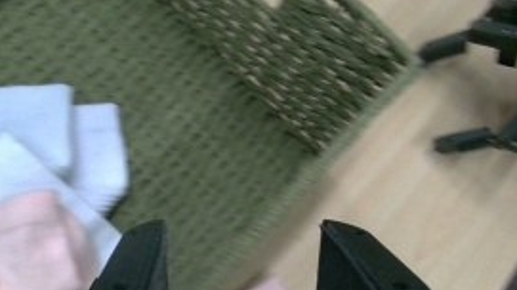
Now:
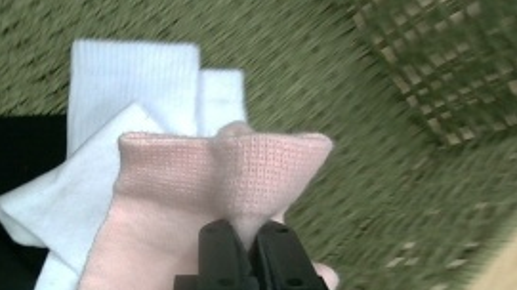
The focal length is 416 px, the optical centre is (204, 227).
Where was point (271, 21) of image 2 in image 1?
[146, 64]
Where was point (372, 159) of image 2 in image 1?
[253, 170]
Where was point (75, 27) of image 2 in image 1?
out of view
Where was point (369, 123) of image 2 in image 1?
[246, 139]
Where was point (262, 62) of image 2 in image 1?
[140, 96]
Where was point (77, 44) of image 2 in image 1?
out of view
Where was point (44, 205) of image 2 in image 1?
out of view
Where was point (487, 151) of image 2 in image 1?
hidden
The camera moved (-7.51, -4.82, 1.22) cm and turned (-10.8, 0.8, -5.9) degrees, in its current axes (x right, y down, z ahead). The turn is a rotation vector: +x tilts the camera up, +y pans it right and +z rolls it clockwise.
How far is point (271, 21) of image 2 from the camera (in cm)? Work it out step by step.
Same point in image 1: (146, 64)
Lens distortion: small
Corrected for the turn = (146, 64) rotated by (10.8, -0.8, 5.9) degrees = (157, -41)
Shift in x = 157 - 271 = -114 px
Pixels from centre = 157 - 204 = -47 px
Depth = (focal length * move right - pixels from centre * move ahead) / shift = (416 * (-7.51) - (-47) * 1.22) / (-114) = (-3124.16 - (-57.34)) / (-114) = -3066.82 / (-114) = 26.9 cm
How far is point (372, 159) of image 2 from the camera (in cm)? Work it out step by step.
Same point in image 1: (253, 170)
Lens distortion: small
Corrected for the turn = (253, 170) rotated by (10.8, -0.8, 5.9) degrees = (259, 93)
Shift in x = 259 - 372 = -113 px
Pixels from centre = 259 - 204 = 55 px
Depth = (focal length * move right - pixels from centre * move ahead) / shift = (416 * (-7.51) - 55 * 1.22) / (-113) = (-3124.16 - 67.1) / (-113) = -3191.26 / (-113) = 28.2 cm
